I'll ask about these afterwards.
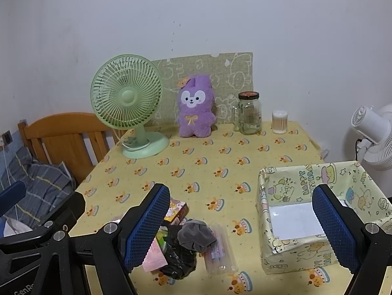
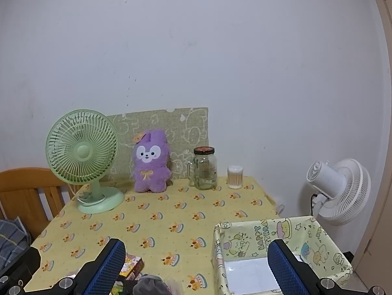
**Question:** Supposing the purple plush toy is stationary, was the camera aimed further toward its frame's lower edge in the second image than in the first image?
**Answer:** no

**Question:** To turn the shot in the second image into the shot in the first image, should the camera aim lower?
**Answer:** yes

